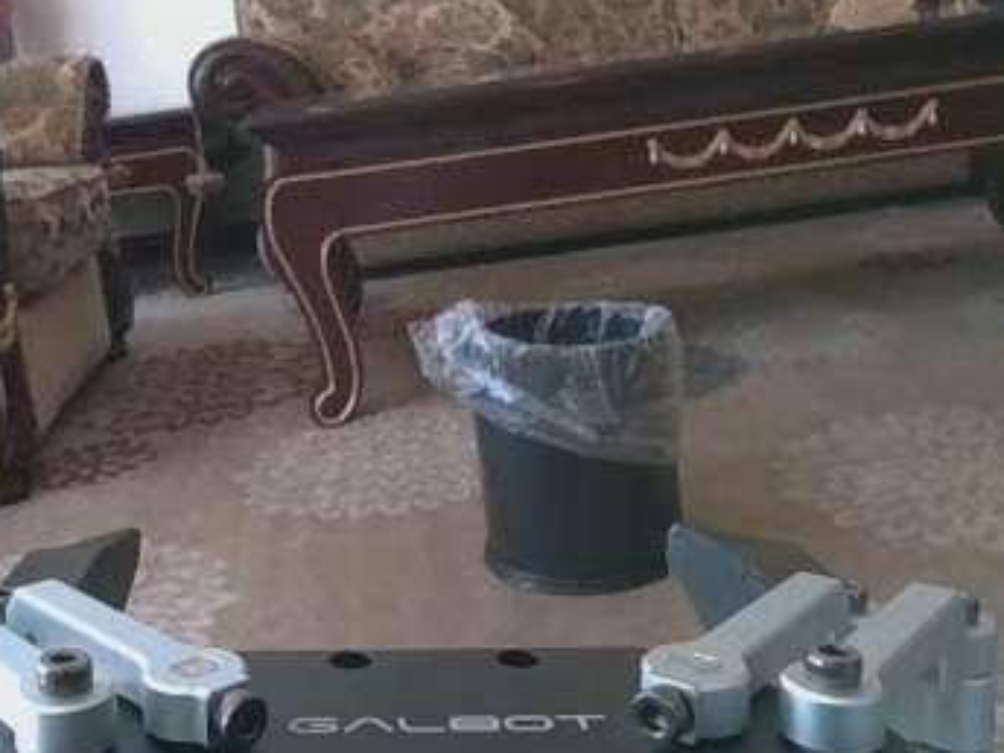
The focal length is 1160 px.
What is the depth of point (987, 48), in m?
1.76
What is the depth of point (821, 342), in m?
1.94
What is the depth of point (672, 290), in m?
2.46
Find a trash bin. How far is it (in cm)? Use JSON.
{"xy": [567, 386], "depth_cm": 115.8}
